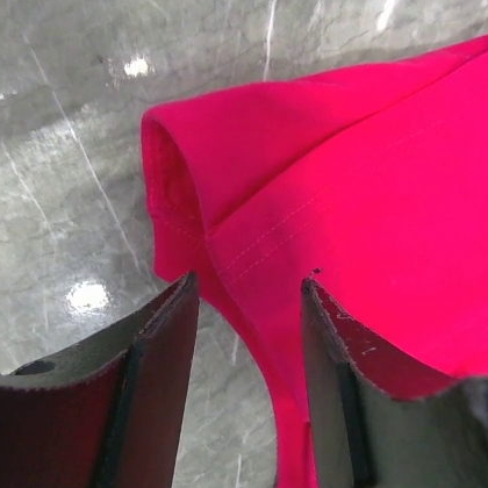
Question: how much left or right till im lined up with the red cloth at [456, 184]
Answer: Best guess: 81 millimeters right.

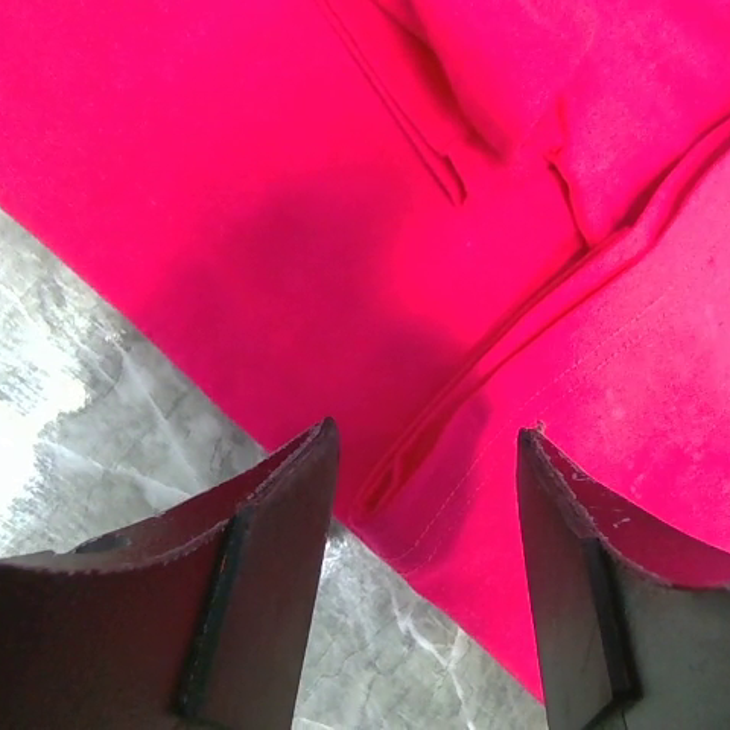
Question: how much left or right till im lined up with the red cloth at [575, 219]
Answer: Best guess: 42 millimeters right.

